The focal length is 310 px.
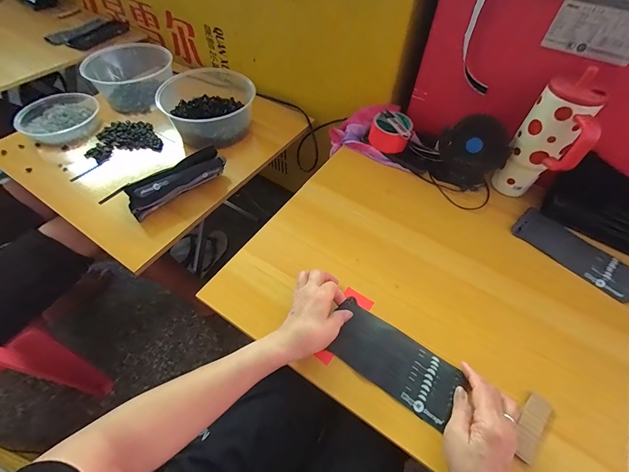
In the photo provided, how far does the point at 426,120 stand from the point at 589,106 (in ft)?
1.011

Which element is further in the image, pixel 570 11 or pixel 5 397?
pixel 5 397

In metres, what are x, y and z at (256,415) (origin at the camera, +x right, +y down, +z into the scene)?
(-0.083, 0.257, 0.439)

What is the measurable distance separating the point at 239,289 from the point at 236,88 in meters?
0.661

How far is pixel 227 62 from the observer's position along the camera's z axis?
1.002 m

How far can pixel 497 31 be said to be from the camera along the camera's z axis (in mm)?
531

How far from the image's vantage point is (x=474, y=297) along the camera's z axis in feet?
1.601

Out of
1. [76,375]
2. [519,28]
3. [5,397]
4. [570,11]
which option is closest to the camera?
[570,11]

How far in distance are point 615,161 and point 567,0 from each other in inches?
11.08

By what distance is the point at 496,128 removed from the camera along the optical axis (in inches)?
23.66

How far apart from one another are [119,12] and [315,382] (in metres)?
1.575

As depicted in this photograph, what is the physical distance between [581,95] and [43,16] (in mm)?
1907

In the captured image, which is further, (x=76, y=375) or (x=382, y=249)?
(x=76, y=375)

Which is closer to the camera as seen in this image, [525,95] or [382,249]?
[382,249]

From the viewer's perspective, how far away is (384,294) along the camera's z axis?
1.682ft

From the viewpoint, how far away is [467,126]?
2.034 feet

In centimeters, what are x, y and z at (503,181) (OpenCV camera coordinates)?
(38.6, -11.2, 62.4)

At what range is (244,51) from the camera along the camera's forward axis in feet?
3.008

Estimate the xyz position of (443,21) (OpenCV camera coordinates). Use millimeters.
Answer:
(249, -412, 588)

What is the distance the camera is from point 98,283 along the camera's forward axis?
1152 millimetres

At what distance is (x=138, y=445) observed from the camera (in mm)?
311

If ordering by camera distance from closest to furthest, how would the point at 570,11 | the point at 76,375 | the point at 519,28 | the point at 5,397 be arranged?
the point at 570,11 < the point at 519,28 < the point at 76,375 < the point at 5,397

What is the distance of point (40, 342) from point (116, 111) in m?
0.604
